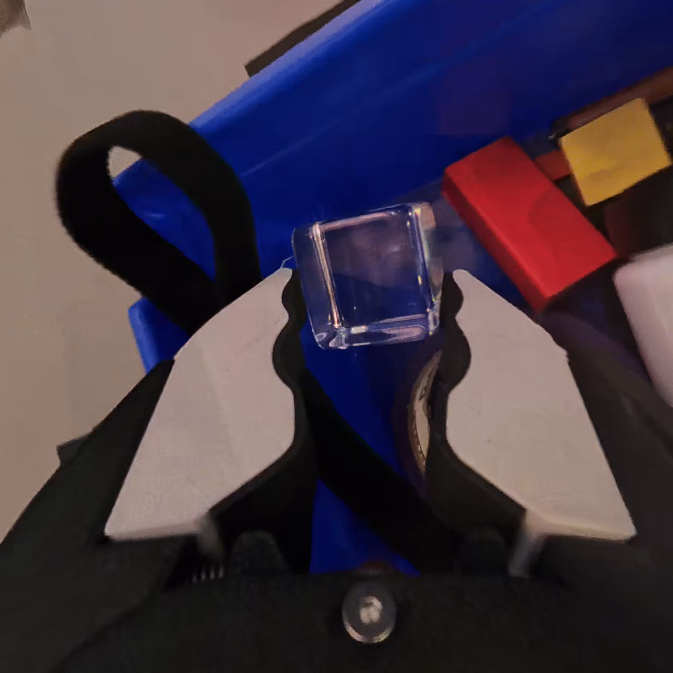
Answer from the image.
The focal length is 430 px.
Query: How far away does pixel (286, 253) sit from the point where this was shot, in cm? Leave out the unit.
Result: 18.8
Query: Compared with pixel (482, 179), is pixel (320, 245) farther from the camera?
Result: Nope
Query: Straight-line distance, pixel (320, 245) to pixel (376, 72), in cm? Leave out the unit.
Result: 4.7
